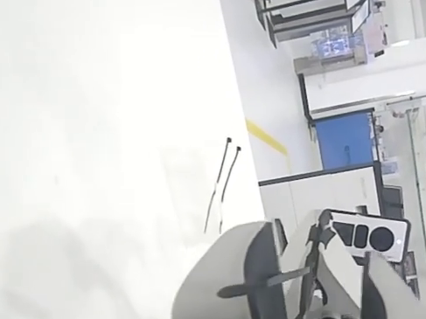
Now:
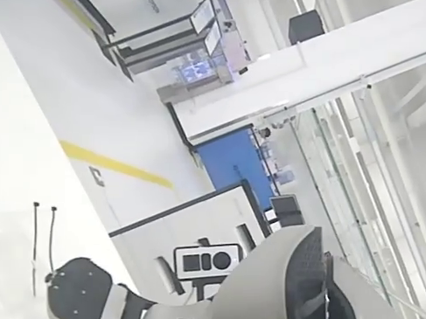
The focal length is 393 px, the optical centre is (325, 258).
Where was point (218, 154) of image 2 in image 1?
[333, 132]
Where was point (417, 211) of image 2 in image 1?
out of view
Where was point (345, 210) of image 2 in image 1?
out of view
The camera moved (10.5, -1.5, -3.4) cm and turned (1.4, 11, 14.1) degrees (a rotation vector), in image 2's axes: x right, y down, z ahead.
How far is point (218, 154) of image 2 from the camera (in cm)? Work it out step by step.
Match in image 1: (333, 132)
Lens distortion: small
Without the rotation = (333, 132) rotated by (-1.4, -11, -14.1) degrees = (227, 151)
Shift in x = 227 − 218 = 9 px, too small to triangulate
Depth ≈ 459.2 cm
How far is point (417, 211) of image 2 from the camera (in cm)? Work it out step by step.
Match in image 1: out of view, so can't triangulate
Depth ≈ 513.0 cm
